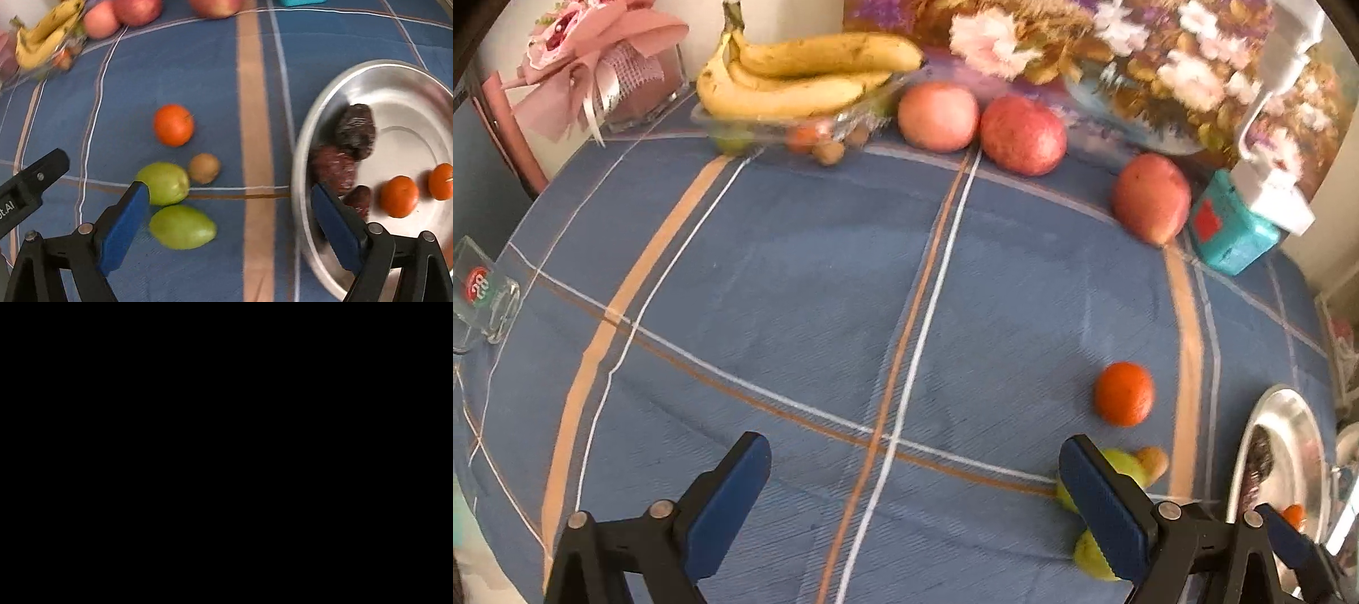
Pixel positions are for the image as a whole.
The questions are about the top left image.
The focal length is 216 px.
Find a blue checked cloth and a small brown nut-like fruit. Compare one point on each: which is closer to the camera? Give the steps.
Blue checked cloth: at (201, 66), depth: about 23.1 cm
Small brown nut-like fruit: at (204, 168), depth: about 17.2 cm
Depths: 17.2 < 23.1
Answer: small brown nut-like fruit
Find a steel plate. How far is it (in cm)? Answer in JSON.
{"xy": [405, 80], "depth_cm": 16.3}
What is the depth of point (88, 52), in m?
0.30
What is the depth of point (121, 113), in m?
0.23
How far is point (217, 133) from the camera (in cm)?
20.1
